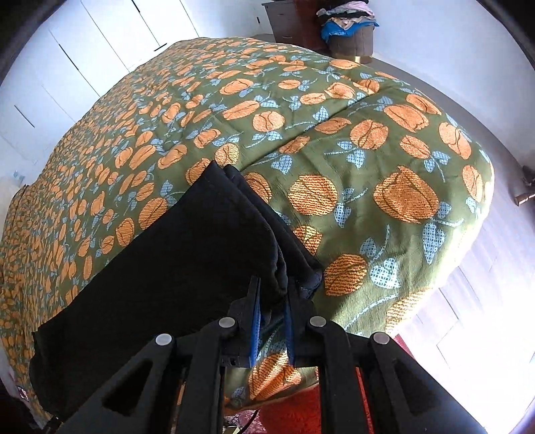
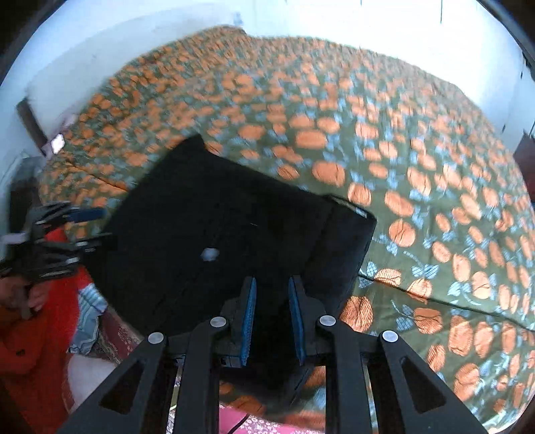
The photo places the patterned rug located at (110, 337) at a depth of 17.2 cm.
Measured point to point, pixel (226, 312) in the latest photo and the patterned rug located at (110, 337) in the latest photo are 21.9 cm apart.
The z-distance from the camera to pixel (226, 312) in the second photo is 8.8 cm.
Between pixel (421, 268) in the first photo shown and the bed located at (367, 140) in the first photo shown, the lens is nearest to pixel (421, 268) in the first photo shown.
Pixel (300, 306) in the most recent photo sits 9.1 cm from the camera.
